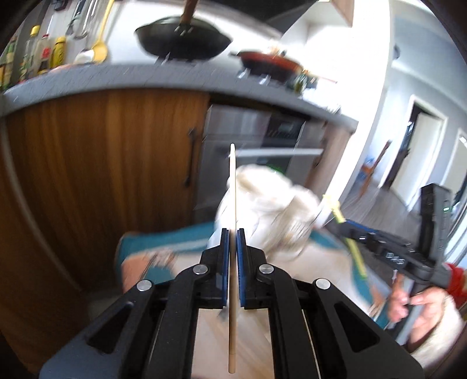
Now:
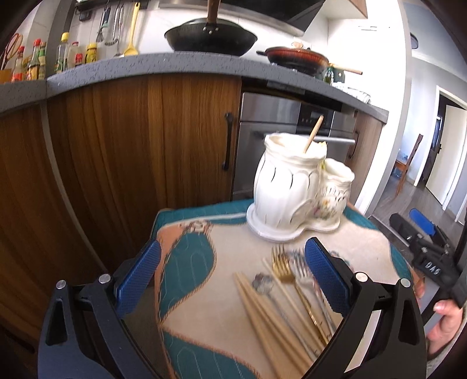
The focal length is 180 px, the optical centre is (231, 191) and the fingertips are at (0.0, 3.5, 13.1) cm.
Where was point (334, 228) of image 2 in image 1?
[297, 253]
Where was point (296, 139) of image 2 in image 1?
[262, 175]
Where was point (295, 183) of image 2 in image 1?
[261, 224]
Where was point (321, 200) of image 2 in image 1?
[285, 234]
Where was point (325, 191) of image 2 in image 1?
[290, 227]
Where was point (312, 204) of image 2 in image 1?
[276, 239]
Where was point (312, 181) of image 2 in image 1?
[277, 222]
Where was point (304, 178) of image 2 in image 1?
[270, 220]
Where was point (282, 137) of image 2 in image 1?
[248, 173]
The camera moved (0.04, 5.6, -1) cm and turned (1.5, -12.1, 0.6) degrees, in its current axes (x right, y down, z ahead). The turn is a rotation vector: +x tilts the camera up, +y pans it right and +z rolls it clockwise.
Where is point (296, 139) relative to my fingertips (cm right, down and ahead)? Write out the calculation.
In image 1: (262, 175)
Lens distortion: too large to triangulate
Depth ≈ 24.8 cm
Right of the camera ≈ 9.7 cm
Down from the camera ≈ -7.7 cm
From the fingertips = (right, down, depth) - fingertips = (9.7, -7.7, 24.8) - (0.0, 3.5, 13.1) = (9.7, -11.2, 11.7) cm
If I closed now, would that point be between the fingertips? no
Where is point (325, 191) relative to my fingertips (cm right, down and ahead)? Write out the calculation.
In image 1: (290, 227)
Lens distortion: large, but it has little effect on this depth
Without the rotation = (290, 227) rotated by (-1.5, 12.1, -0.6) degrees = (337, 235)
Shift in y = 235 - 191 = 44 px
Pixels from centre = 235 - 191 = 44 px
Depth = (focal length × move down - pixels from centre × move ahead) / shift = (180 × 5.6 - 44 × (-1)) / 44 = (1008 - (-44)) / 44 = 1052 / 44 = 23.9 cm
Right of the camera ≈ 13.8 cm
Down from the camera ≈ 0.1 cm
From the fingertips = (right, down, depth) - fingertips = (13.8, 0.1, 23.9) - (0.0, 3.5, 13.1) = (13.8, -3.4, 10.8) cm
If I closed now, would that point be between the fingertips? no
